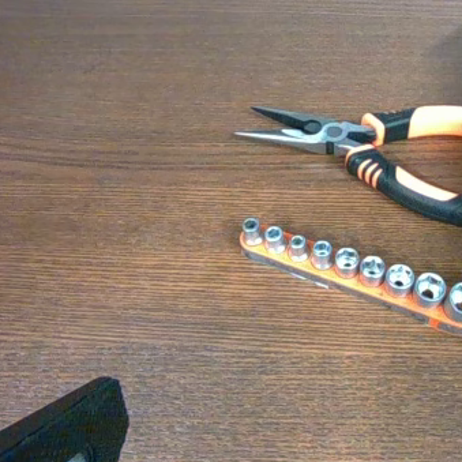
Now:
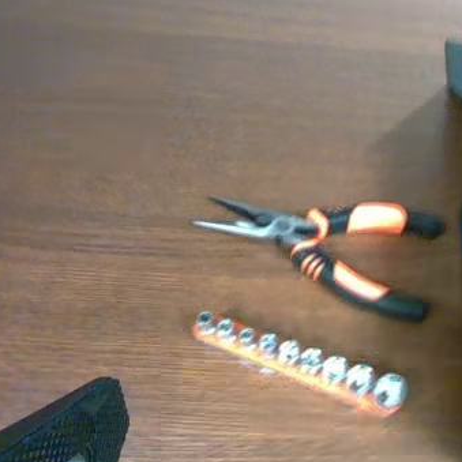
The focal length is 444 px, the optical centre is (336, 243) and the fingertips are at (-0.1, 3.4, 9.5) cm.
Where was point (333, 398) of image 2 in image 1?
[399, 310]
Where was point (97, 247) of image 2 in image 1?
[136, 164]
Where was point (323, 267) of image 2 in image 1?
[382, 173]
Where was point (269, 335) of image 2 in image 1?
[322, 242]
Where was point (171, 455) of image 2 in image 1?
[219, 372]
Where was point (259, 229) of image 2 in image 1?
[308, 137]
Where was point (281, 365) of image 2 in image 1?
[338, 276]
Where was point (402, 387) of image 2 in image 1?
out of view
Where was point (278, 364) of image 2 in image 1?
[335, 275]
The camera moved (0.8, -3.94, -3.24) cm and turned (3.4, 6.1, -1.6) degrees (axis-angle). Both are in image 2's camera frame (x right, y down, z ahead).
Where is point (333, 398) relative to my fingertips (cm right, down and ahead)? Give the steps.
Same point in image 1: (399, 310)
Lens distortion: small
Corrected for the turn = (399, 310) rotated by (-3.4, -6.1, 1.6) degrees = (349, 338)
Parallax in y = 338 - 398 = -60 px
Pixels from centre = 338 - 243 = 95 px
Depth = (focal length * move down - pixels from centre * move ahead) / parallax = (444 * (-3.94) - 95 * (-3.24)) / (-60) = (-1749.36 - (-307.8)) / (-60) = -1441.56 / (-60) = 24.0 cm
Right of the camera = (x - centre x) * depth / focal length = (333 - 336) * 24.0 / 444 = -0.2 cm
Down from the camera = (y - centre y) * depth / focal length = (398 - 243) * 24.0 / 444 = 8.4 cm
Offset = (right, down, depth) - fingertips = (-0.2, 8.4, 24.0) - (-0.1, 3.4, 9.5) = (-0.1, 5.0, 14.5) cm
If I closed now, would that point be between the fingertips? no
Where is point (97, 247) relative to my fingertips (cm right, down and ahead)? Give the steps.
Same point in image 1: (136, 164)
Lens distortion: small
Corrected for the turn = (136, 164) rotated by (-3.4, -6.1, 1.6) degrees = (80, 181)
Parallax in y = 181 - 247 = -66 px
Pixels from centre = 181 - 243 = -62 px
Depth = (focal length * move down - pixels from centre * move ahead) / parallax = (444 * (-3.94) - (-62) * (-3.24)) / (-66) = (-1749.36 - 200.88) / (-66) = -1950.24 / (-66) = 29.5 cm
Right of the camera = (x - centre x) * depth / focal length = (97 - 336) * 29.5 / 444 = -15.9 cm
Down from the camera = (y - centre y) * depth / focal length = (247 - 243) * 29.5 / 444 = 0.3 cm
Offset = (right, down, depth) - fingertips = (-15.9, 0.3, 29.5) - (-0.1, 3.4, 9.5) = (-15.8, -3.1, 20.0) cm
If I closed now, would that point be between the fingertips? no
